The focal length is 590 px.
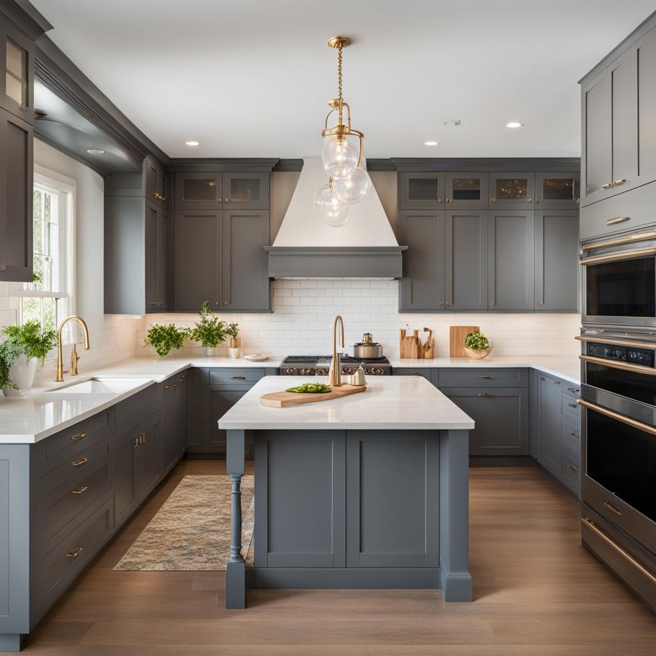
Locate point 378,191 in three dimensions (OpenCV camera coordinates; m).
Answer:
(0.49, -1.31, 5.73)

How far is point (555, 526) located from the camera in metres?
3.84

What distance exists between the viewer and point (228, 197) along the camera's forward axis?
5.64 meters

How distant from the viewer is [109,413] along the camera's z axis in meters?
3.36

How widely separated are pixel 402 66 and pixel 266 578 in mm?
2863

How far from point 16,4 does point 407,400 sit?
8.66 feet

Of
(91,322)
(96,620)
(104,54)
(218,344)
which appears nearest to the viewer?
(96,620)

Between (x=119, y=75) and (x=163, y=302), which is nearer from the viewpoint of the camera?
(x=119, y=75)

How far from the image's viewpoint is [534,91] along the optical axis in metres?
3.78

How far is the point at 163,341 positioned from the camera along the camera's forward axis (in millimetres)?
5430

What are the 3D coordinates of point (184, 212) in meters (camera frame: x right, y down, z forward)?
(-1.37, -1.10, 5.64)

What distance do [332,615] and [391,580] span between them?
390 millimetres

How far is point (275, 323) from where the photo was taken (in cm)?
595

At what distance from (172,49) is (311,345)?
10.8 feet

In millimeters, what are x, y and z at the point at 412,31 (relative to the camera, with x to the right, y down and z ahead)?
(419, -1476, 2951)

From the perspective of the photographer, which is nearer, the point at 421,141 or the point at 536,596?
the point at 536,596

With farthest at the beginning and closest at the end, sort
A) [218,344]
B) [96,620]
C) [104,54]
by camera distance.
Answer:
1. [218,344]
2. [104,54]
3. [96,620]

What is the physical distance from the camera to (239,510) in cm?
281

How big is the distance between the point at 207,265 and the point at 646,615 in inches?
172

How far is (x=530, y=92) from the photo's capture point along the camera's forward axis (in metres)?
3.80

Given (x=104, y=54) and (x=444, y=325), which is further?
(x=444, y=325)

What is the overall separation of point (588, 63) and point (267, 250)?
3.00 metres

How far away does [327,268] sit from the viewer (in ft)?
17.7
